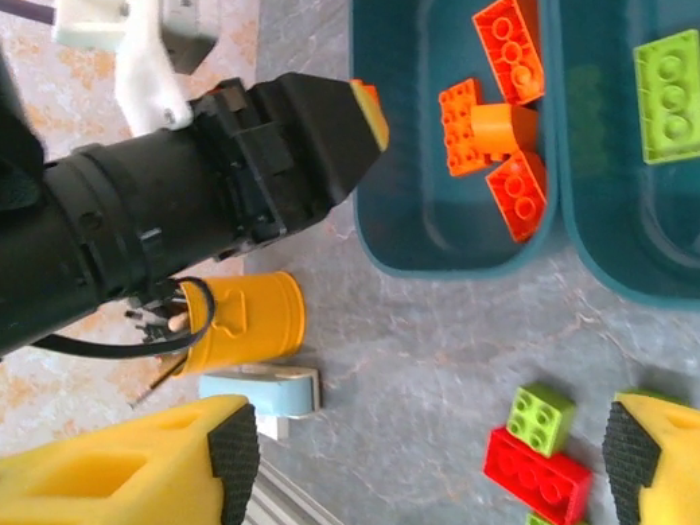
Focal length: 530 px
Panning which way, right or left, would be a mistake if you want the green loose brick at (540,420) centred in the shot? left
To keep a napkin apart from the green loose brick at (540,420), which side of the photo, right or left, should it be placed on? left
